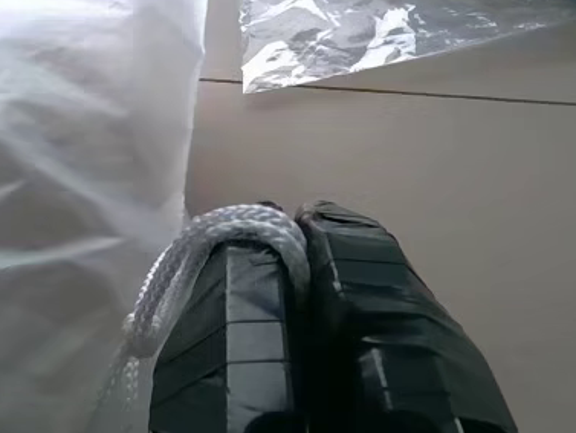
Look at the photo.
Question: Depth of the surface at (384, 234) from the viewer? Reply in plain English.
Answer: The camera is 3.3 inches from the surface at (384, 234).

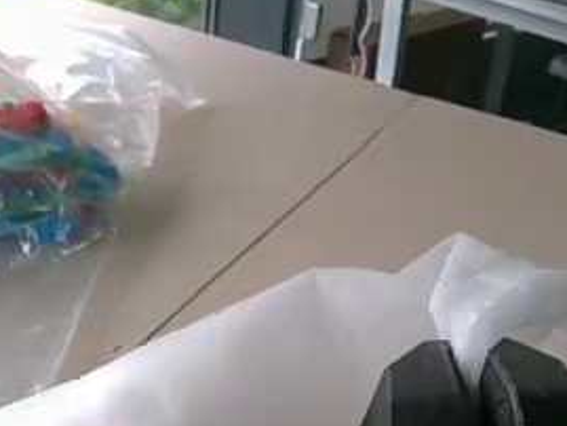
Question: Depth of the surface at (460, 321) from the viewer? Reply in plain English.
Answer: The camera is 3.7 inches from the surface at (460, 321).

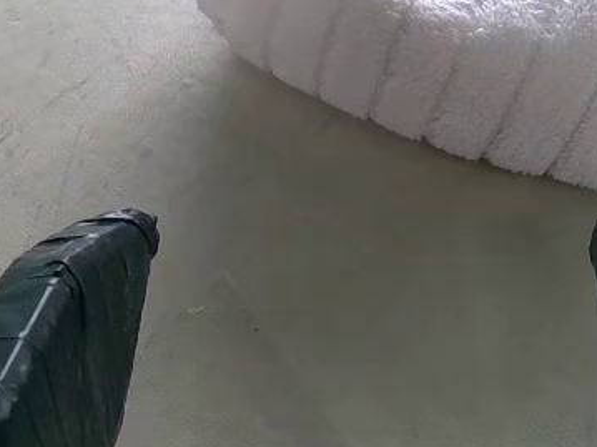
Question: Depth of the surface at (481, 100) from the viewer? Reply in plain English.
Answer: The camera is 4.5 inches from the surface at (481, 100).

